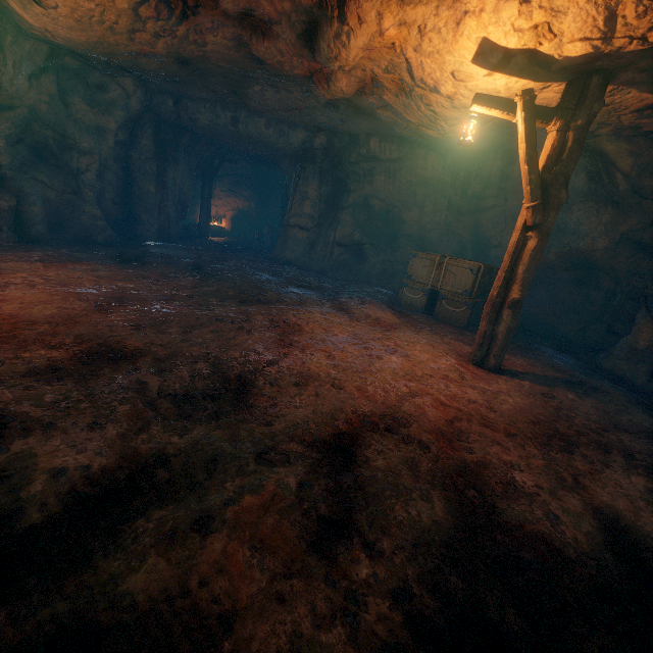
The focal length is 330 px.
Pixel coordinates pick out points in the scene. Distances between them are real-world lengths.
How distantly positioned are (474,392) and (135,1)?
8.55 meters

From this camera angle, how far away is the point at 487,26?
171 inches

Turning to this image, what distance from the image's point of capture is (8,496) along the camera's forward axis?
1983 mm

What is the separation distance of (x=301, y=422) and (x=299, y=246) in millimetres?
10955

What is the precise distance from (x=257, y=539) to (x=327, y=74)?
25.8 feet

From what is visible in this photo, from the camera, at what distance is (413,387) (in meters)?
4.60

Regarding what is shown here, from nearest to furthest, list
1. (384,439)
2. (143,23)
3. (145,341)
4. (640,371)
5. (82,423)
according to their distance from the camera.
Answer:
(82,423), (384,439), (145,341), (143,23), (640,371)

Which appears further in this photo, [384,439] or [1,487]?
[384,439]

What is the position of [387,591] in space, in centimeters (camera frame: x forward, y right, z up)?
(183, 34, -149)

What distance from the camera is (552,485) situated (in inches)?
124

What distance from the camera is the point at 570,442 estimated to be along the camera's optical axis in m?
4.00

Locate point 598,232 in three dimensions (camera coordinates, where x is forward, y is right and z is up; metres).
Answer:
(8.95, 7.46, 2.59)

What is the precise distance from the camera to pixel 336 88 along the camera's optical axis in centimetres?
683

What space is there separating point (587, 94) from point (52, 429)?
747 cm

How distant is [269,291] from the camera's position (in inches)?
315

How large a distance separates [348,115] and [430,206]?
4.87 meters

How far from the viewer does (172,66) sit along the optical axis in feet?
24.9

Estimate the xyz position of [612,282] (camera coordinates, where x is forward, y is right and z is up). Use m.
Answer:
(9.04, 7.92, 1.23)

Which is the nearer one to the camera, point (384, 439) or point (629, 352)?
point (384, 439)

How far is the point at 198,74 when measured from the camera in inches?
340

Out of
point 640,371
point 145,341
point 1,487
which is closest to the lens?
point 1,487

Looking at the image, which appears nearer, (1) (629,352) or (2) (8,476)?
(2) (8,476)

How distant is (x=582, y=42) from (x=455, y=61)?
1716mm
